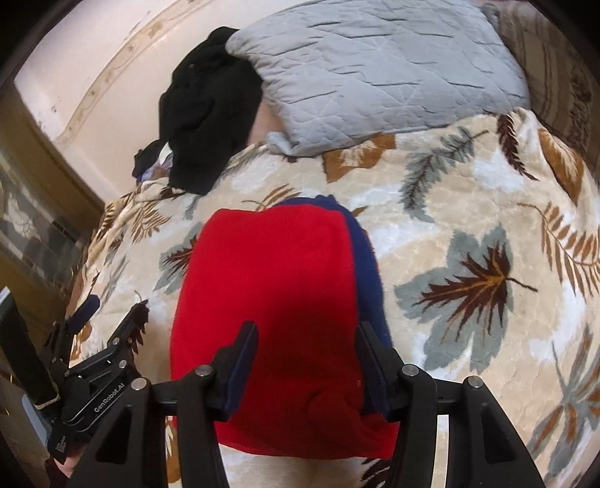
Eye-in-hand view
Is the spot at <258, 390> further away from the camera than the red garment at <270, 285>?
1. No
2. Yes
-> 1
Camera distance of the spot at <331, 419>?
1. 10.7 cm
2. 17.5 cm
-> 1
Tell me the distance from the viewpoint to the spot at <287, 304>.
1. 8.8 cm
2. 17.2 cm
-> 2
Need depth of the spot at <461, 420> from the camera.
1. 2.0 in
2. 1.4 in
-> 1
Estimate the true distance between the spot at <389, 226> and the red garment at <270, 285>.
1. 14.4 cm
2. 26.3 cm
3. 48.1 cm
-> 1
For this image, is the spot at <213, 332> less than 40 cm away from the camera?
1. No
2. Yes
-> 2
